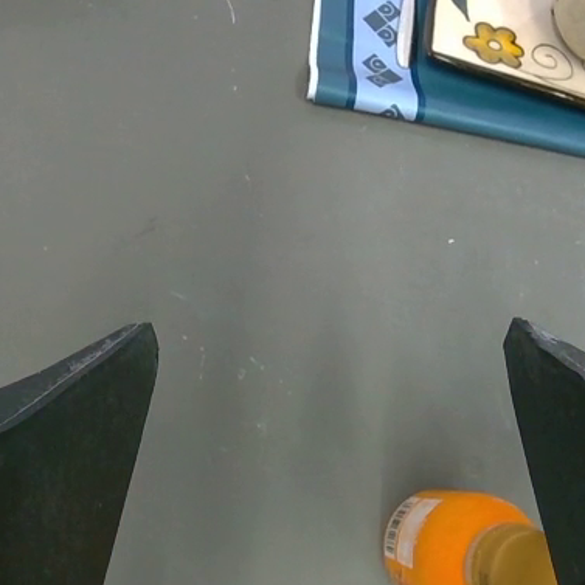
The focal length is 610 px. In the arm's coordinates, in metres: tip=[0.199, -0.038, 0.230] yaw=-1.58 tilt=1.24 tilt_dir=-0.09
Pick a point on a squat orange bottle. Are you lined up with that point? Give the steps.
Squat orange bottle: pixel (466, 556)
Spot straight below the gripper: (253, 422)
Offset right in the image ≈ 0.086 m
Offset up in the image ≈ -0.063 m
Image right, in the arm's axes = (cos(yaw), sin(yaw)) = (cos(-1.58), sin(-1.58)) = (-0.009, -1.000)
Image up, in the arm's axes = (-sin(yaw), cos(yaw)) = (1.000, -0.009)
Move = offset right * image right + offset up * image up = 0.086 * (-0.009, -1.000) + (-0.063) * (1.000, -0.009) = (-0.064, -0.085) m
Target = tip + move = (0.199, -0.038) + (-0.064, -0.085) = (0.135, -0.123) m
Length of the move = sqrt((-0.064)^2 + (-0.085)^2) = 0.106 m
Lined up (within 0.02 m)? 0.106 >= 0.02, so no
